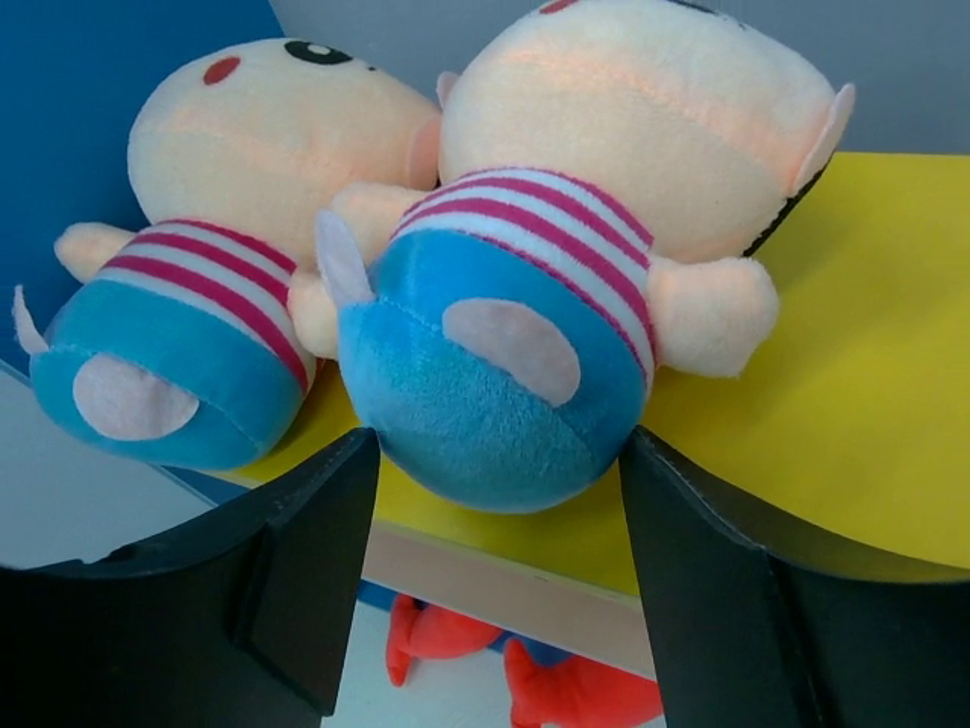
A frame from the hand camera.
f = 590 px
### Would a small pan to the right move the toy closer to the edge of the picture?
yes

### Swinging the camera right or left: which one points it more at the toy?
left

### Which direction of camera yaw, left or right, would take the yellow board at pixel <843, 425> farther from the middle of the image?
left

